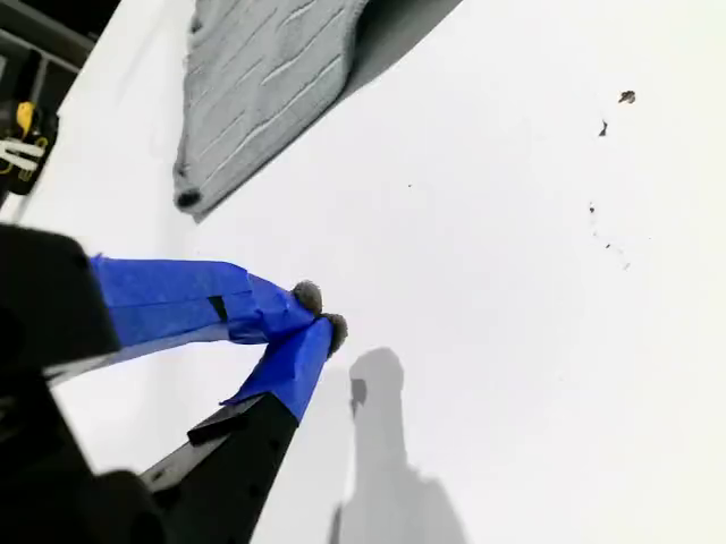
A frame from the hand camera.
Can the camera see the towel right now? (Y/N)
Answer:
Y
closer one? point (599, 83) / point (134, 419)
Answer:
point (599, 83)
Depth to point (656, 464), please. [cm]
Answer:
9.8
